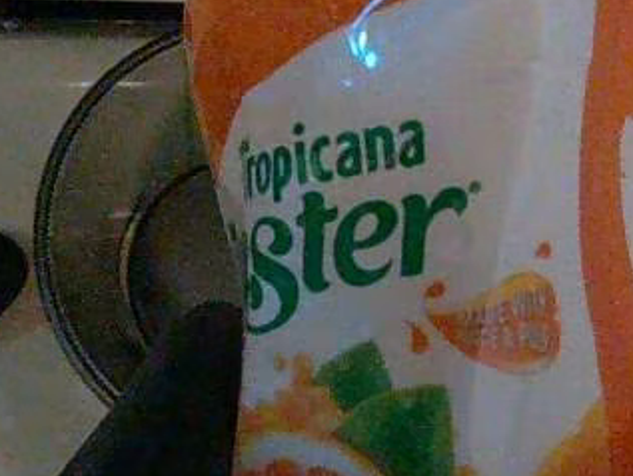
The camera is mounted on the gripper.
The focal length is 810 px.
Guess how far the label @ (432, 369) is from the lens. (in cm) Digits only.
6.8
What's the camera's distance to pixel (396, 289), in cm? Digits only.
7.1
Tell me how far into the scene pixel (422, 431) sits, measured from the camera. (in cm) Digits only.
6.7
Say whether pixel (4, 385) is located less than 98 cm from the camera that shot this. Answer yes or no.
yes
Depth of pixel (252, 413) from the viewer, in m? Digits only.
0.074
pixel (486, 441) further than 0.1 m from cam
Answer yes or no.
no
